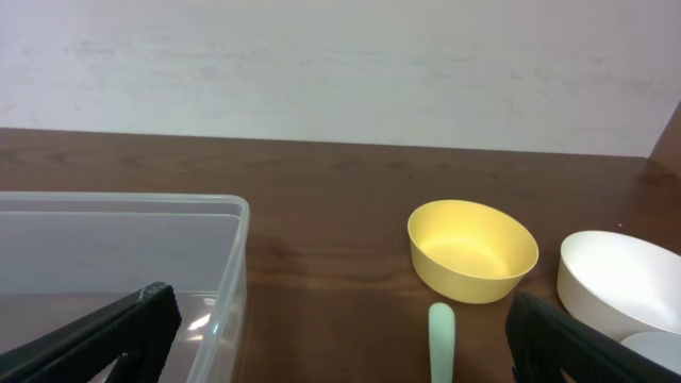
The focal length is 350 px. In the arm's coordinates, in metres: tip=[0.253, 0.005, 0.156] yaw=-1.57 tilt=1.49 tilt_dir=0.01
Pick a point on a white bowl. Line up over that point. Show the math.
White bowl: at (624, 282)
Going straight down, the gripper lands: below the image
Offset right in the image ~ 0.274 m
Offset up in the image ~ 0.183 m
Image right, in the arm's axes = (cos(yaw), sin(yaw)) = (cos(-1.57), sin(-1.57)) = (0.001, -1.000)
Image up, in the arm's axes = (-sin(yaw), cos(yaw)) = (1.000, 0.001)
Move = offset right * image right + offset up * image up = 0.274 * (0.001, -1.000) + 0.183 * (1.000, 0.001) = (0.183, -0.274) m
Target = tip + move = (0.253, 0.005) + (0.183, -0.274) = (0.436, -0.269) m
Distance to move = sqrt(0.183**2 + (-0.274)**2) = 0.329 m
Lined up before moving (within 0.02 m)? 0.329 >= 0.02, so no
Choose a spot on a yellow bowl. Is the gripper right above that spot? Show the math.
Yellow bowl: at (472, 250)
Going straight down, the gripper lands: below the image
Offset right in the image ~ 0.145 m
Offset up in the image ~ 0.235 m
Image right, in the arm's axes = (cos(yaw), sin(yaw)) = (cos(-1.57), sin(-1.57)) = (0.001, -1.000)
Image up, in the arm's axes = (-sin(yaw), cos(yaw)) = (1.000, 0.001)
Move = offset right * image right + offset up * image up = 0.145 * (0.001, -1.000) + 0.235 * (1.000, 0.001) = (0.235, -0.145) m
Target = tip + move = (0.253, 0.005) + (0.235, -0.145) = (0.488, -0.140) m
Distance to move = sqrt(0.235**2 + (-0.145)**2) = 0.276 m
Lined up (within 0.02 m)? 0.276 >= 0.02, so no
